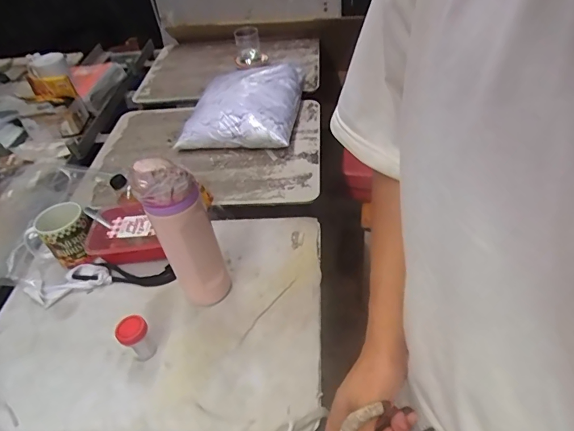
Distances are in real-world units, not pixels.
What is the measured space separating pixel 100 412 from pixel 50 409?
7.5cm

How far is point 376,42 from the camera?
0.389 meters

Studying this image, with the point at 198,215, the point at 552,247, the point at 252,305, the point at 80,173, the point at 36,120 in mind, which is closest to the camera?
the point at 552,247

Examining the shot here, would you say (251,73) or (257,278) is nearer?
(257,278)

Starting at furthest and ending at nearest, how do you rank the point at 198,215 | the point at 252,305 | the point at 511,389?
1. the point at 252,305
2. the point at 198,215
3. the point at 511,389

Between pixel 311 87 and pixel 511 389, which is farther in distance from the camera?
pixel 311 87

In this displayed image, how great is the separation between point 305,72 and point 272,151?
33.7cm

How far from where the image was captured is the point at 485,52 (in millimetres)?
239

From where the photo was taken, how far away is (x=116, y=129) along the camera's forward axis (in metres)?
1.150

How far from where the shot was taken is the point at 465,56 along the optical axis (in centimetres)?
25.2

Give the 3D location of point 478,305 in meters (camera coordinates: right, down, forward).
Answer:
(0.134, 0.063, 0.296)

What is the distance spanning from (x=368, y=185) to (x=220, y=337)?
762 mm

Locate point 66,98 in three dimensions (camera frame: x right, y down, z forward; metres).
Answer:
(-0.562, -0.298, 1.087)

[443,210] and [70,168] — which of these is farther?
[70,168]

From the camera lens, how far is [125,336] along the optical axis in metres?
0.596

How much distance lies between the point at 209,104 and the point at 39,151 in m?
0.451

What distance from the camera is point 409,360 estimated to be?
412 mm

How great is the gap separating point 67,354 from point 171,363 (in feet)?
0.580

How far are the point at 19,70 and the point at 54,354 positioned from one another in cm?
118.2

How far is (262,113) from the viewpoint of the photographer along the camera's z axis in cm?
99.8

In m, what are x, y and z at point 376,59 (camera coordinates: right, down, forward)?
(0.083, -0.145, 0.397)

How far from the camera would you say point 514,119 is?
0.231 m

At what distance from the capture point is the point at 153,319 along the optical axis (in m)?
0.694
